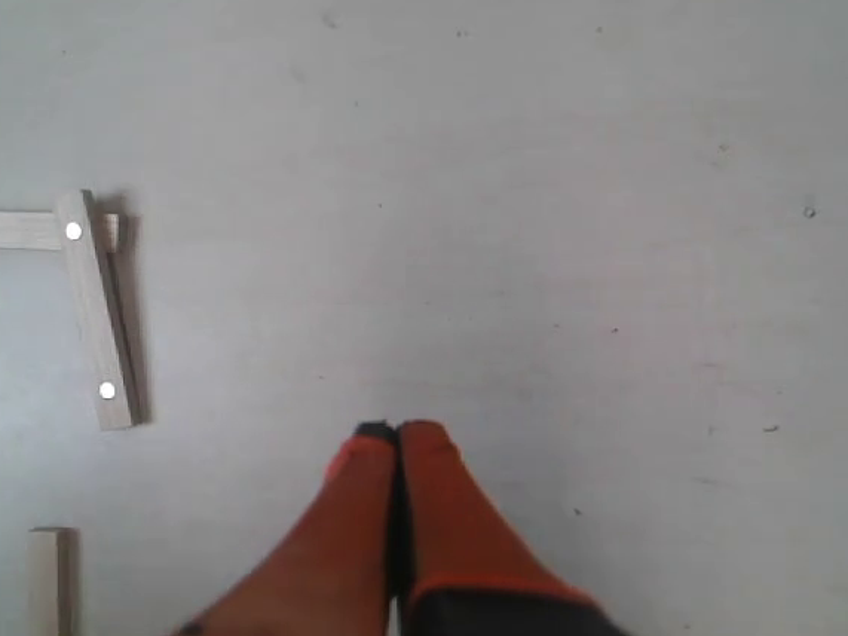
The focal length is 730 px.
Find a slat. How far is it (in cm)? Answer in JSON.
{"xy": [89, 275], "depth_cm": 33.4}
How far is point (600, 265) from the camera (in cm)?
28.3
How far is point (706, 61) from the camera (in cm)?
27.6
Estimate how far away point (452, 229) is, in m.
0.300
